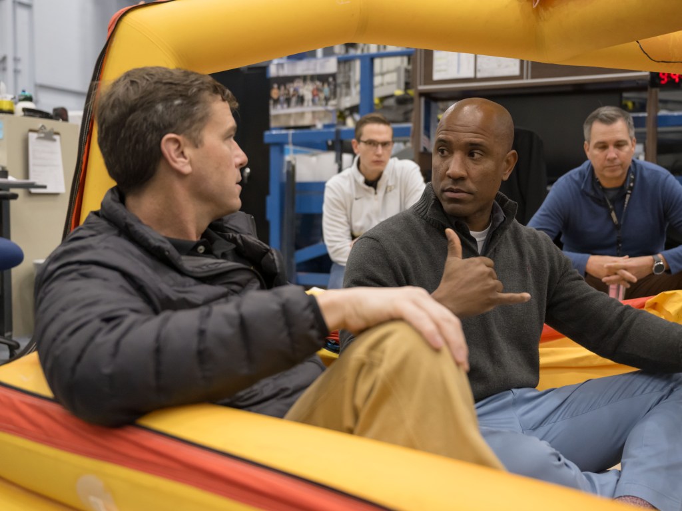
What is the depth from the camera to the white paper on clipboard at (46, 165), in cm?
416.0
